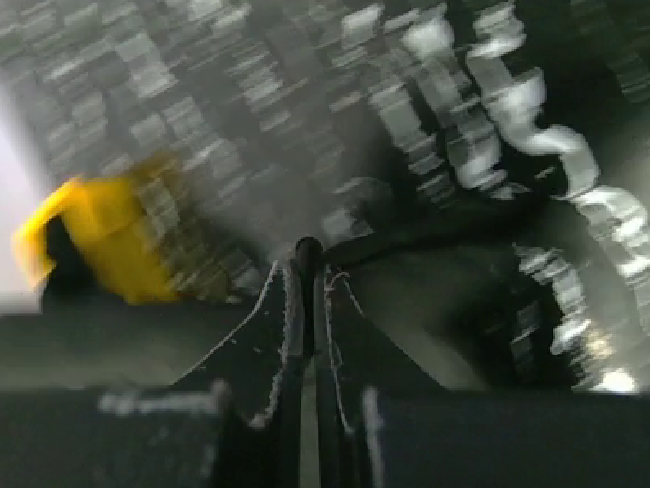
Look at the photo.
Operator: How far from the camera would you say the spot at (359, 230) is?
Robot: The camera is 435 mm from the spot at (359, 230).
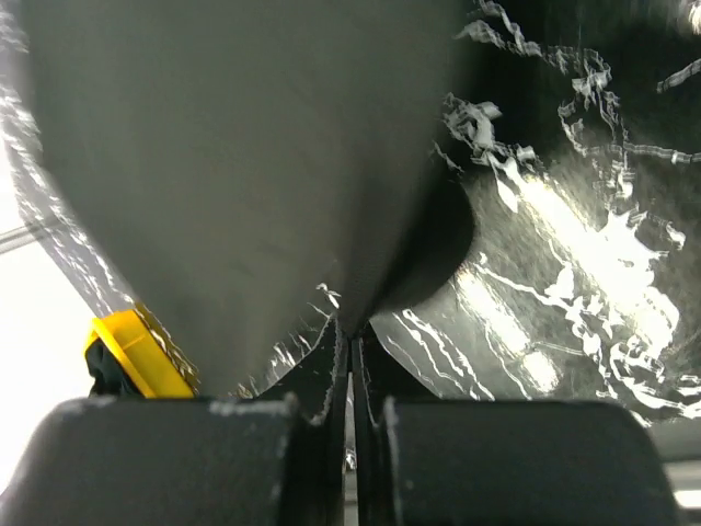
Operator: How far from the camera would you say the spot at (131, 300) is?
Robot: The camera is 667 mm from the spot at (131, 300).
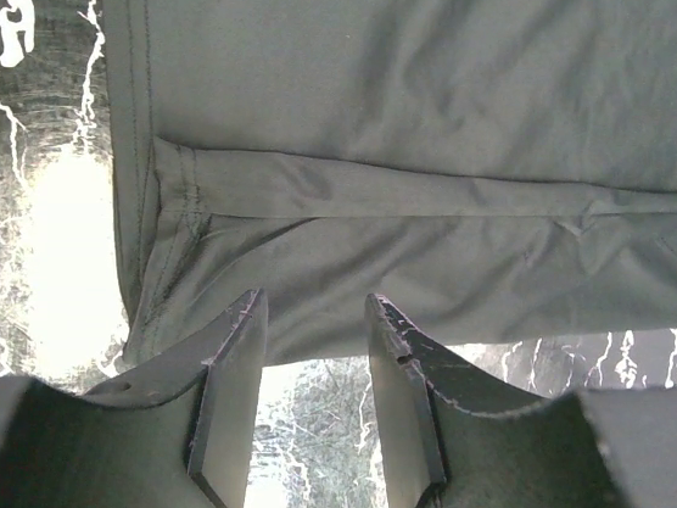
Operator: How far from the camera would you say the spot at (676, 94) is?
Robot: The camera is 304 mm from the spot at (676, 94).
